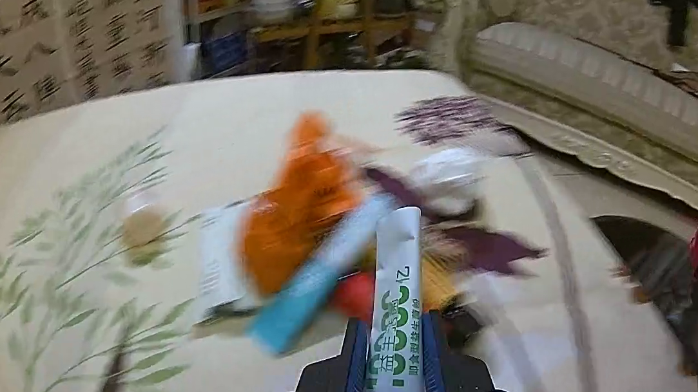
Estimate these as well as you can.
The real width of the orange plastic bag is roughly 1.5 inches.
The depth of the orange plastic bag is 7.5 inches.
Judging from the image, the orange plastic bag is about 3.3 inches long.
